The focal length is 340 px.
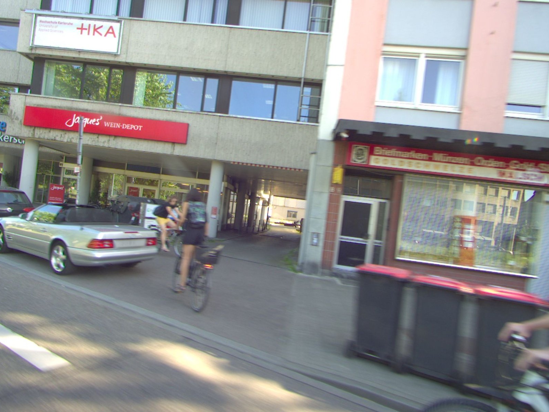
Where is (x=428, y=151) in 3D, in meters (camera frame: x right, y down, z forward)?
(3.99, -1.35, 9.11)

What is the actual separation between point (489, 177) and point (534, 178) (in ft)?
3.47

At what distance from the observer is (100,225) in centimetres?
665

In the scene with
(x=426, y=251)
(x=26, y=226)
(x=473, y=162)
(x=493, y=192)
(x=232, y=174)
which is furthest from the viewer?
(x=232, y=174)

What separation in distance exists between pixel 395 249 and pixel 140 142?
12.0 m

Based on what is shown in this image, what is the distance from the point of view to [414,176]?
9150 millimetres

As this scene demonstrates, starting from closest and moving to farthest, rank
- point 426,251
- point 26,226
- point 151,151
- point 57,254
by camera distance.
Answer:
point 57,254 → point 26,226 → point 426,251 → point 151,151

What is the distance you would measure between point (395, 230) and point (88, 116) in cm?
1417

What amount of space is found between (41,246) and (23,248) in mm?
913

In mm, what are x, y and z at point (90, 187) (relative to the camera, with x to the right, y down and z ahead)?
(-12010, -1156, 21525)

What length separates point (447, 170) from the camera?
904 centimetres

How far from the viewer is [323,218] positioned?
9365 millimetres

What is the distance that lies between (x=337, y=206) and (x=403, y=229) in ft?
6.63

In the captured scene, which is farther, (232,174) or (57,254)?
(232,174)

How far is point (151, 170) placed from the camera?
2158 cm

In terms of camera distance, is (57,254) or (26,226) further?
(26,226)

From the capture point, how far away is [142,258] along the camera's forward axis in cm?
683

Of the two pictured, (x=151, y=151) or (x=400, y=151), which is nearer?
(x=400, y=151)

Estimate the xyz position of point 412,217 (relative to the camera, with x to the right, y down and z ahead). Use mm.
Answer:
(3808, 306, 9616)

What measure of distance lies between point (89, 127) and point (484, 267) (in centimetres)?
1623

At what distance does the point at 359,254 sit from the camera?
995 cm

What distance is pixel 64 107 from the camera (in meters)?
15.6

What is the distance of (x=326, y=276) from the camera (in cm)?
927
